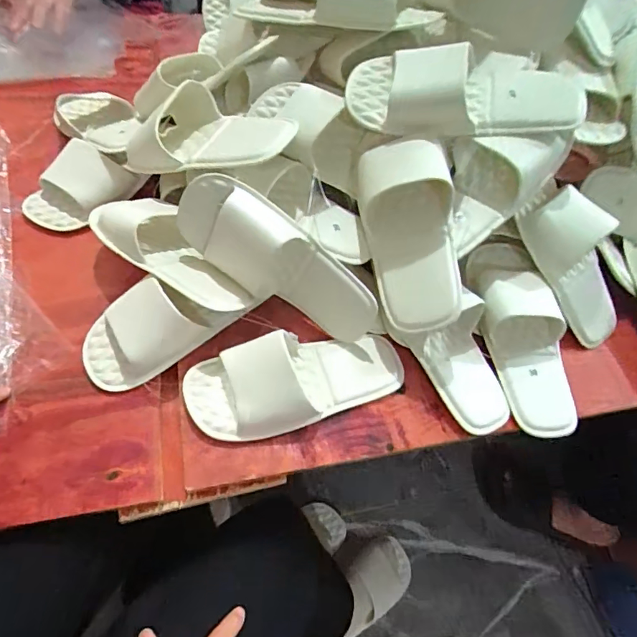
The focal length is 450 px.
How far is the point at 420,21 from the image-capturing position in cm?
52.5

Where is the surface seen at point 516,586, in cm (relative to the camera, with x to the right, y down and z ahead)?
(36.7, 49.6, 83.6)

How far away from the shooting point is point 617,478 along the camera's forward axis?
83.1 cm

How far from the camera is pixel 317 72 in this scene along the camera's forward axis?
1.975 feet

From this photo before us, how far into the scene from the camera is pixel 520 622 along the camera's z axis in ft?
2.65

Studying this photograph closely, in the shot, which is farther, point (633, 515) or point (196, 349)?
point (633, 515)

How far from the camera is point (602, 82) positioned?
1.712ft

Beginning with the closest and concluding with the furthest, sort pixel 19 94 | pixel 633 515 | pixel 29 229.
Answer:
pixel 29 229 → pixel 19 94 → pixel 633 515

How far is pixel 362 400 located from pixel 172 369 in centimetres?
20.8

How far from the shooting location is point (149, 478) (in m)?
0.43

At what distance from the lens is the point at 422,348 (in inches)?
19.82

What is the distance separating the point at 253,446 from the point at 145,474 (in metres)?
0.10

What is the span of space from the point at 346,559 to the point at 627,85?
84.3cm

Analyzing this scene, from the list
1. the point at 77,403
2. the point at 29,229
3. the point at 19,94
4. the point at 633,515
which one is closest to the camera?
the point at 77,403

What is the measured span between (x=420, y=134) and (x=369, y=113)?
60mm

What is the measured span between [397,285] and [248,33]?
416 mm

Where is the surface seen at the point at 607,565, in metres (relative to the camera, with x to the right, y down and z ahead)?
(0.522, 0.446, 0.814)

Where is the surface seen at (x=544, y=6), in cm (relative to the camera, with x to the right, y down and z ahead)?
(25.2, -34.7, 50.2)

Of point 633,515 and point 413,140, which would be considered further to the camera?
point 633,515

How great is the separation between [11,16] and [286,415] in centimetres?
82.1

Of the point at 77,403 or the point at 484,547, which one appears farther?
the point at 484,547

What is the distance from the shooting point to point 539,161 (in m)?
0.49

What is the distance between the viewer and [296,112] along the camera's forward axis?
53.4cm
